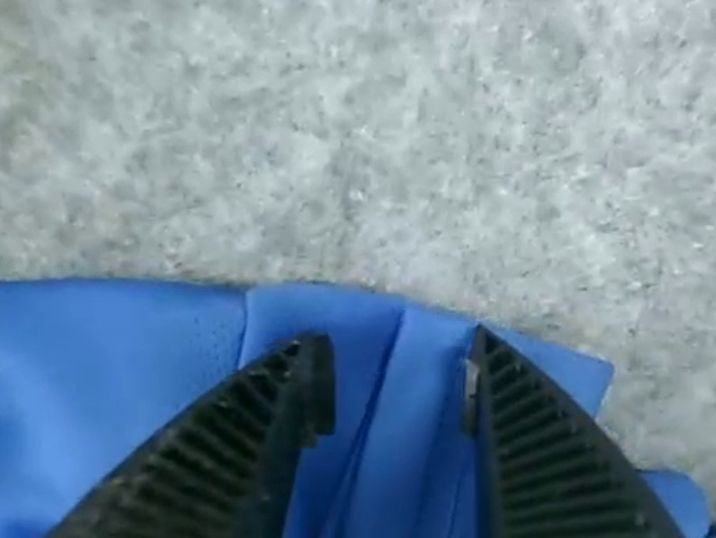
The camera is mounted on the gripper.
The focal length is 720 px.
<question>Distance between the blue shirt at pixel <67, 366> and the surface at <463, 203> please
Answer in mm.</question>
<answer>72</answer>
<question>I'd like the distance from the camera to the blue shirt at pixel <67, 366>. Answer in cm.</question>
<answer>12.3</answer>
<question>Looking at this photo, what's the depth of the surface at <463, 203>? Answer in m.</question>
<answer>0.124</answer>
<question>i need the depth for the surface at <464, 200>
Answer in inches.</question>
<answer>4.9</answer>
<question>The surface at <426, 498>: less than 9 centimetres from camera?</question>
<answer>no</answer>
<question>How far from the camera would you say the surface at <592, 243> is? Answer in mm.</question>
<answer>127</answer>
